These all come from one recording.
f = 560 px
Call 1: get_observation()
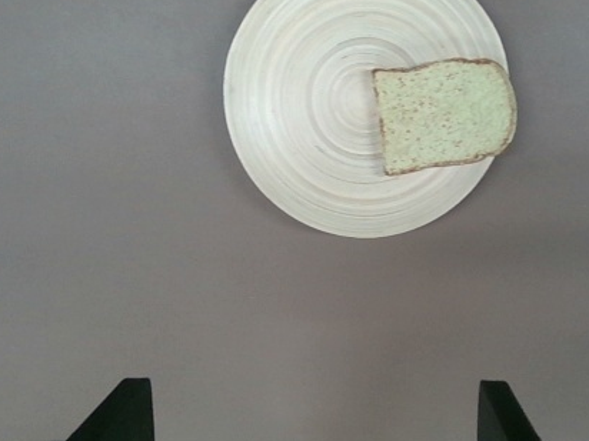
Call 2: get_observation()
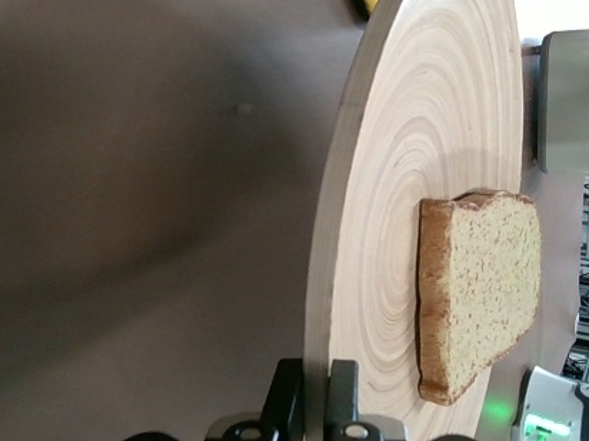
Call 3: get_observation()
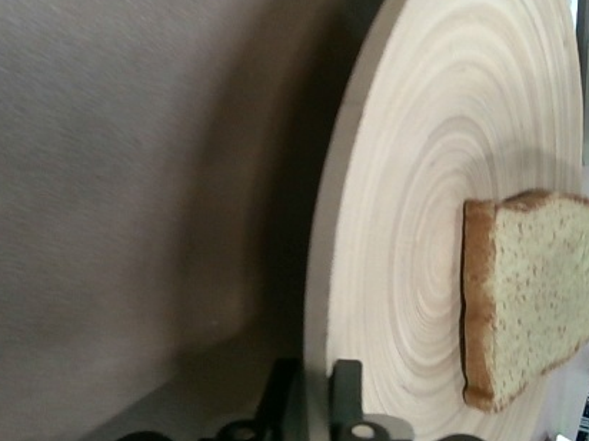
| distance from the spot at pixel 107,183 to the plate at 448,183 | 16.9 centimetres. |
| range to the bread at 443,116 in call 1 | 57.0 centimetres. |
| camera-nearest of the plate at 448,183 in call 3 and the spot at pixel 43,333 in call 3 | The spot at pixel 43,333 in call 3. |
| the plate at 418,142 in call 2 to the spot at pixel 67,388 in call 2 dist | 18.8 centimetres. |
